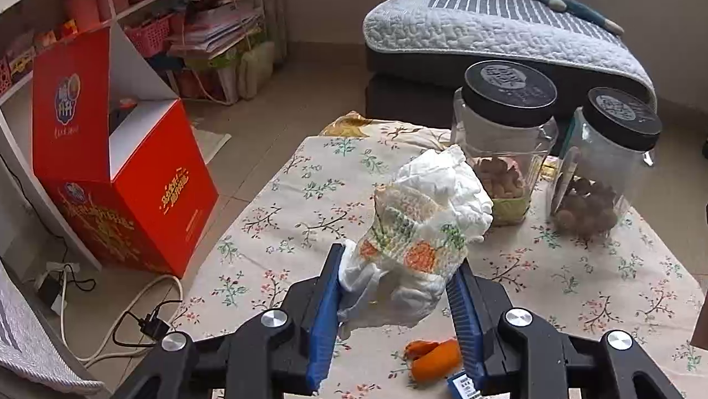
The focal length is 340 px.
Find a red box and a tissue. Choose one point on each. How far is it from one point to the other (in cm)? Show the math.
Red box: at (137, 192), depth ~ 46.9 cm
Tissue: at (435, 207), depth ~ 10.0 cm
Offset in the image plane ~ 46.4 cm
Depth offset = 46.9 - 10.0 = 36.9 cm
Straight-line distance = sqrt(offset in the image plane**2 + depth offset**2) = sqrt(46.4**2 + 36.9**2) = 59.3 cm
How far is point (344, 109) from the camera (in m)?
1.060
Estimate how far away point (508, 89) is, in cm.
29.6
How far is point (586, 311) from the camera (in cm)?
29.5
